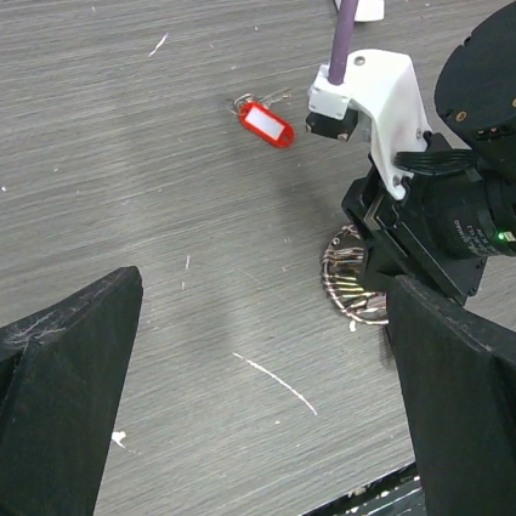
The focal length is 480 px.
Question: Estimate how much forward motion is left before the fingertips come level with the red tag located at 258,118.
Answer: 22.8 centimeters

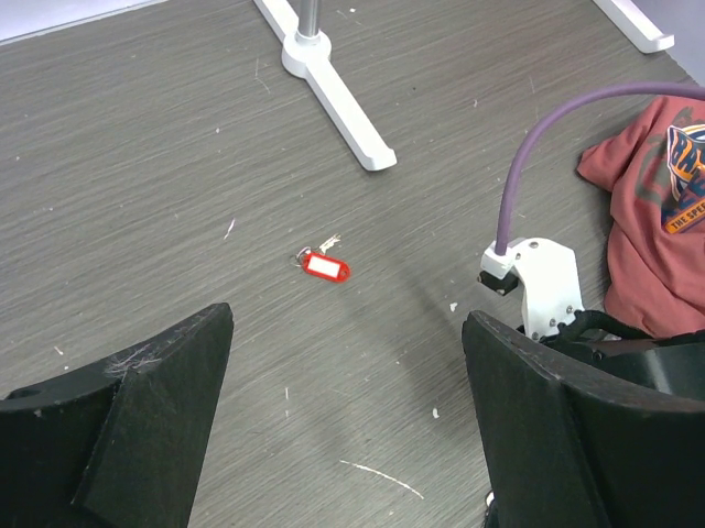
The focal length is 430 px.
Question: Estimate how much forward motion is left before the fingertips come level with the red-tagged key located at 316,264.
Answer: 19.5 centimeters

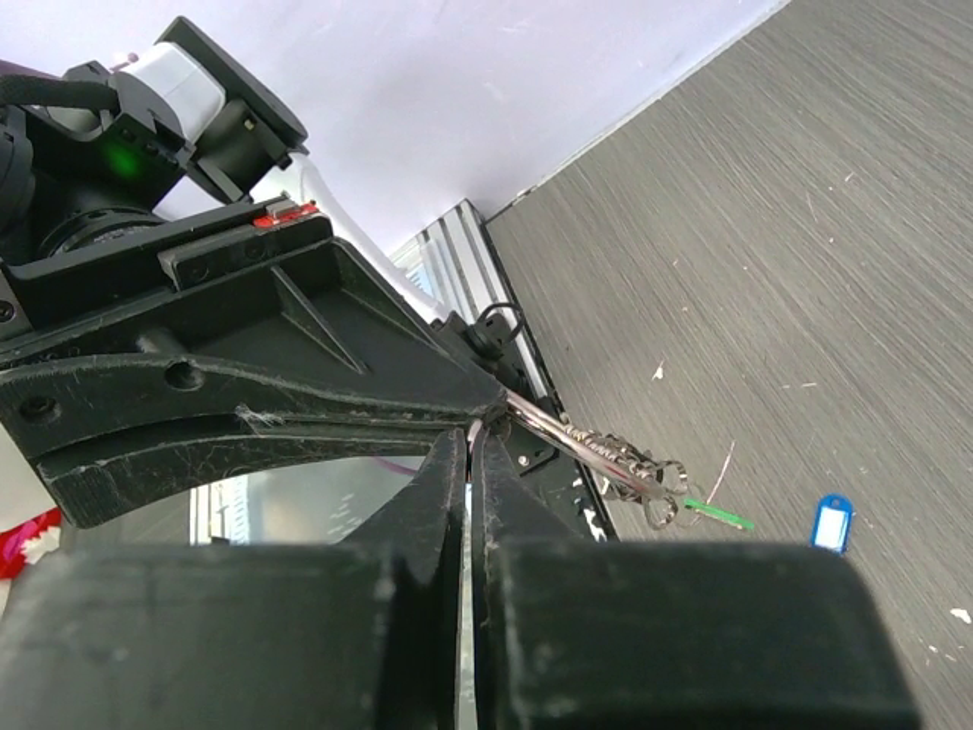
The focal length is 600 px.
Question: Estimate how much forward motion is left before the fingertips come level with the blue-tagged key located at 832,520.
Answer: 11.5 centimeters

